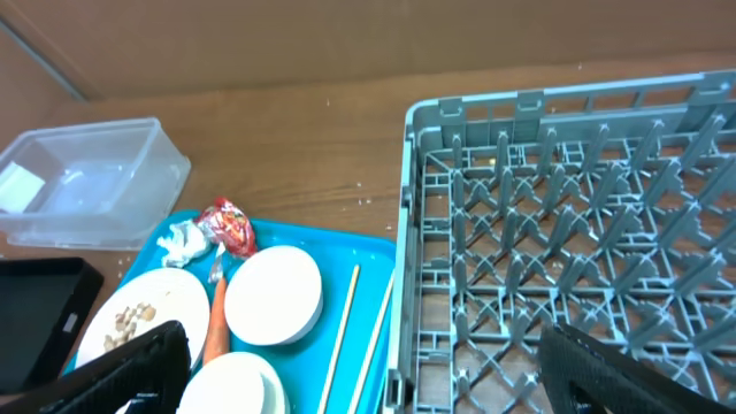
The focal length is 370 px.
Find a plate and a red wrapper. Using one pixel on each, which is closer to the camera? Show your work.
Plate: at (274, 289), depth ≈ 44.4 cm
Red wrapper: at (223, 222), depth ≈ 53.7 cm
Comparison: 44.4 < 53.7
Answer: plate
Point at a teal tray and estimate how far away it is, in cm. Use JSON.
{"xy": [340, 251], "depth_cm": 49.8}
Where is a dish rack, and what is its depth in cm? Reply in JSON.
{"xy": [568, 213], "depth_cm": 36.0}
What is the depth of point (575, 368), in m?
0.080
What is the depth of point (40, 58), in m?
0.837
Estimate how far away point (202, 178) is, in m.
0.652
